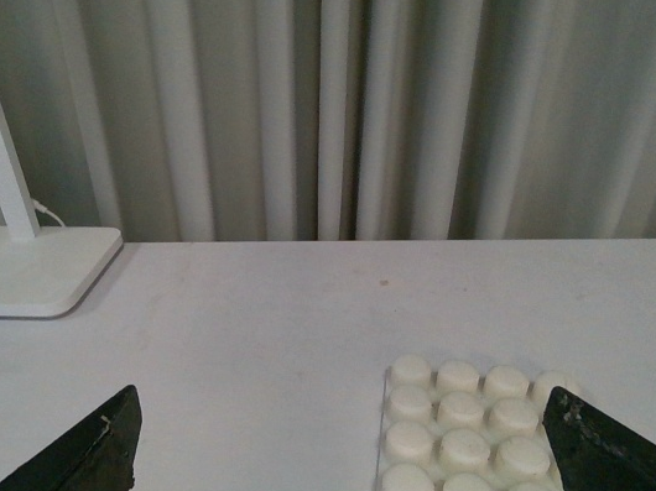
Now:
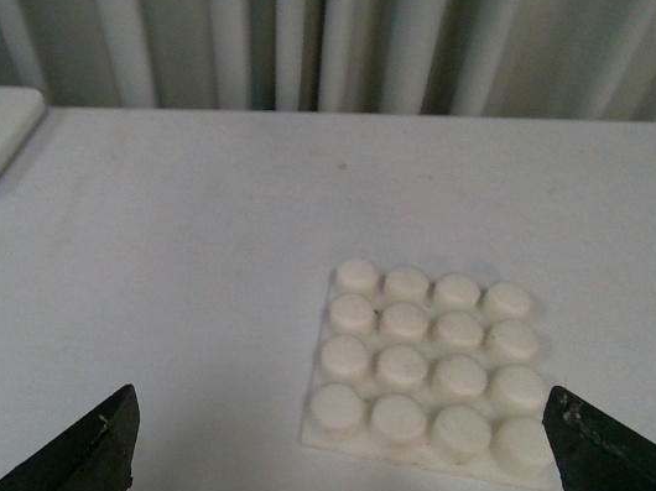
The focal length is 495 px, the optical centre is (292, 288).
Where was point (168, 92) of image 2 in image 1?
[224, 229]
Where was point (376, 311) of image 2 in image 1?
[432, 403]
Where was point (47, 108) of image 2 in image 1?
[123, 243]
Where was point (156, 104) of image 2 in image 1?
[215, 239]
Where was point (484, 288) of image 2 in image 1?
[531, 381]
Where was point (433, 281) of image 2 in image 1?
[483, 375]
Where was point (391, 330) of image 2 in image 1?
[450, 416]
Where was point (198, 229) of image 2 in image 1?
[260, 336]
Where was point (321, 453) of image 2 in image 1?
out of view
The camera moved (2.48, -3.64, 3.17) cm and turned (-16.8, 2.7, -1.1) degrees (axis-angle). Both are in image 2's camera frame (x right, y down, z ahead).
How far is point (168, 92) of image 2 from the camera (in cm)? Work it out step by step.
Match in image 1: (224, 229)
Lens distortion: small
With the camera's turn undone = (224, 229) rotated by (16.8, -2.7, 1.1) degrees = (196, 69)
Parallax in x = 196 - 168 = 28 px
Pixels from centre = 196 - 292 = -96 px
Depth = (focal length * move right - pixels from centre * move ahead) / parallax = (495 * 2.48 - (-96) * 3.17) / 28 = (1227.6 - (-304.32)) / 28 = 1531.92 / 28 = 54.7 cm
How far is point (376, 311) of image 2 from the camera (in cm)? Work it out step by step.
Match in image 1: (432, 403)
Lens distortion: small
With the camera's turn undone = (432, 403) rotated by (16.8, -2.7, 1.1) degrees = (403, 258)
Parallax in y = 258 - 311 = -53 px
Pixels from centre = 258 - 288 = -30 px
Depth = (focal length * move down - pixels from centre * move ahead) / parallax = (495 * (-3.64) - (-30) * 3.17) / (-53) = (-1801.8 - (-95.1)) / (-53) = -1706.7 / (-53) = 32.2 cm
